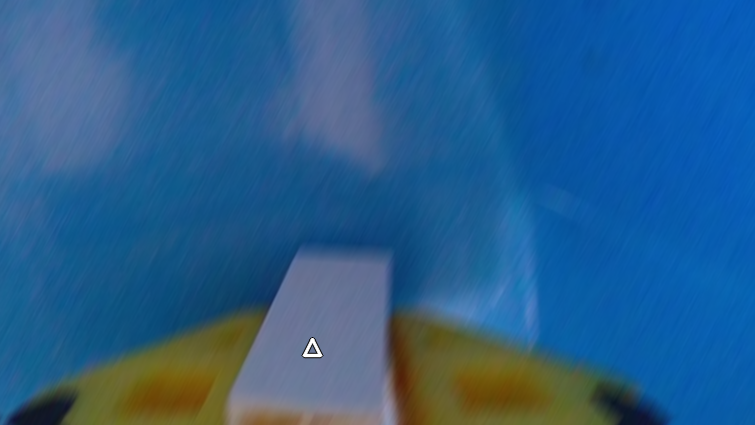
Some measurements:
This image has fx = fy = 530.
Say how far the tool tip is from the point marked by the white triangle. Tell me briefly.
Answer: 2.6 cm.
